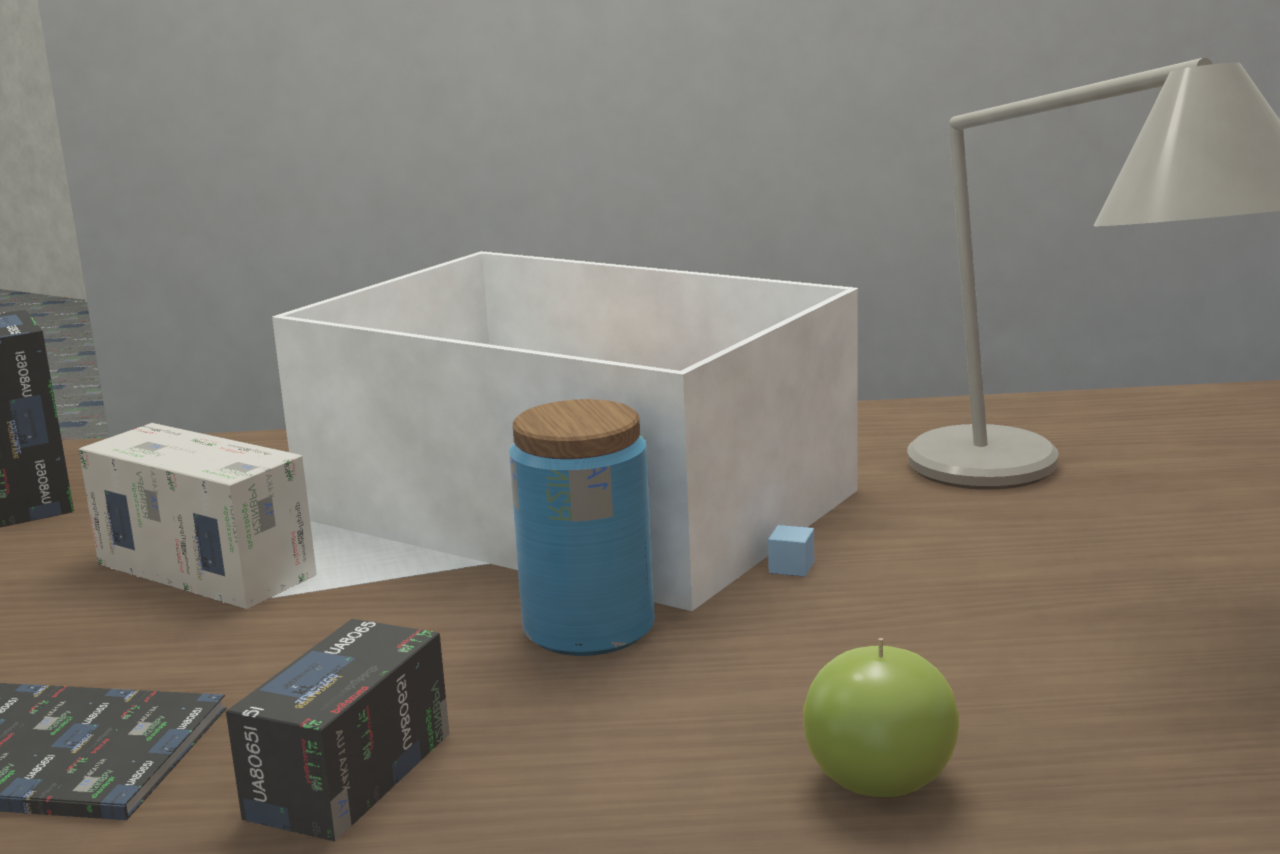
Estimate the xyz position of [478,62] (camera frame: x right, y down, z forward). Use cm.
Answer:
(-17.1, -38.6, 161.7)

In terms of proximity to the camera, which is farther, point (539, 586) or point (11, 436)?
point (11, 436)

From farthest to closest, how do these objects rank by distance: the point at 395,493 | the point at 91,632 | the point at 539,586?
the point at 395,493, the point at 91,632, the point at 539,586

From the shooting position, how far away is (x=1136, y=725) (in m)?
0.88

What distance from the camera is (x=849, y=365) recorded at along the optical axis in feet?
3.97

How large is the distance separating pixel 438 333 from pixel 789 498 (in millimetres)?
385

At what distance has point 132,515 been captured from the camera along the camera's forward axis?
1.13 m

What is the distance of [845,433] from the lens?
1220 millimetres

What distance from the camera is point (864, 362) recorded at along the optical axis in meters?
1.73

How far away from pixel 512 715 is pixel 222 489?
28.6cm

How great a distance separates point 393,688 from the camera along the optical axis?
844 mm

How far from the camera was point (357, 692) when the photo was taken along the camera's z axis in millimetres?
819

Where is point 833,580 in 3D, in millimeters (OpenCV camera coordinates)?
(138, 109, 1090)

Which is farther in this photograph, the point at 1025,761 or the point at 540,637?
the point at 540,637

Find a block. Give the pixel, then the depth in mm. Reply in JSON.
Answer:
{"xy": [791, 550], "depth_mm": 1095}

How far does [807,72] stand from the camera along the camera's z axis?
64.06 inches

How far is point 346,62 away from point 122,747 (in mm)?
923

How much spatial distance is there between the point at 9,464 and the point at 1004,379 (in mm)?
1054

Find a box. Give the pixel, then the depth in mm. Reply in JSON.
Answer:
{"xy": [200, 513], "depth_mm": 1085}
